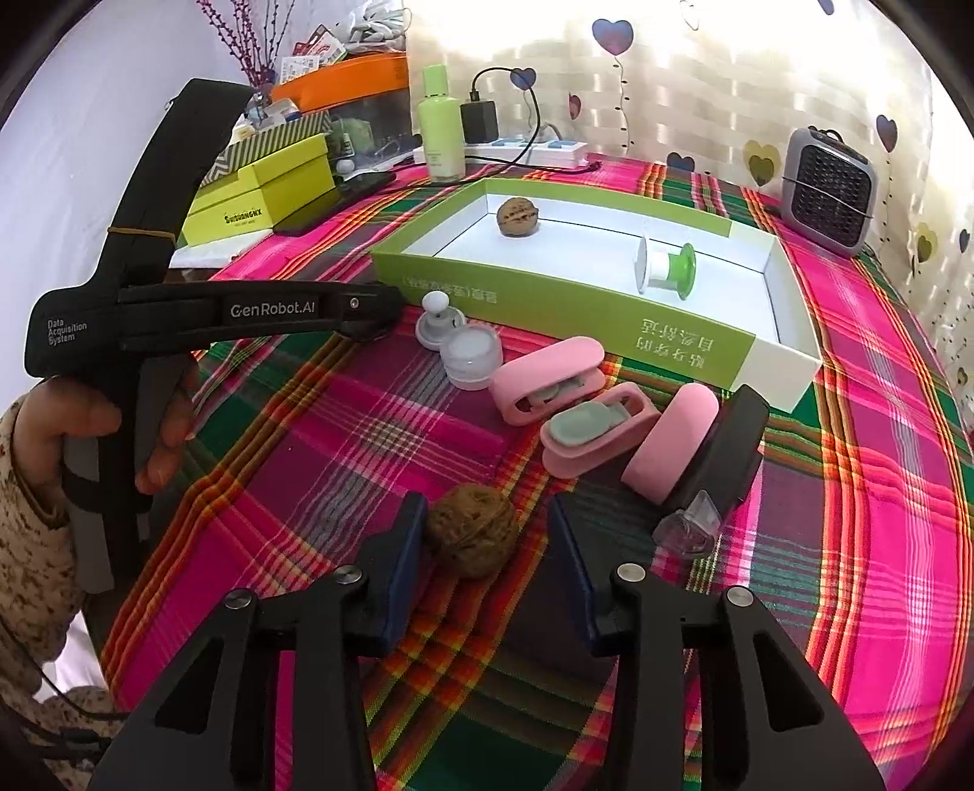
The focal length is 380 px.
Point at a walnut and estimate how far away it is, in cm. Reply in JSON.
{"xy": [472, 536], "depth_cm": 10.4}
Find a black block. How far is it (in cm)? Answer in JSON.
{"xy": [731, 451], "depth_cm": 10.6}
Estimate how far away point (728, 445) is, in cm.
10.7
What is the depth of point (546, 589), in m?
0.110
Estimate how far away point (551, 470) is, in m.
0.137
